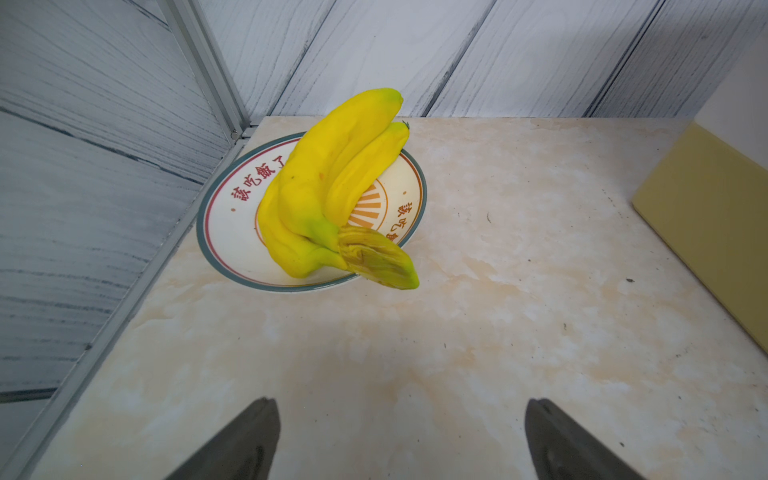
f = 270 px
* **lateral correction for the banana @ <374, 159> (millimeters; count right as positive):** -17
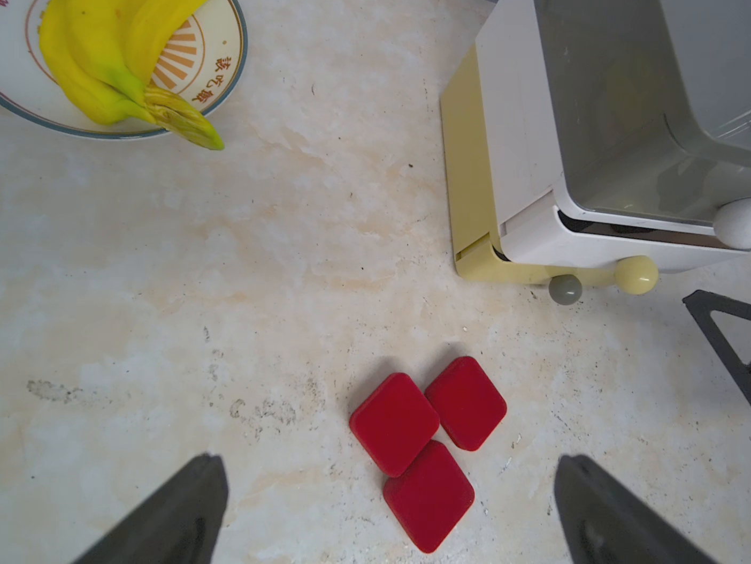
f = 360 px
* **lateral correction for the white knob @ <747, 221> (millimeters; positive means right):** 209
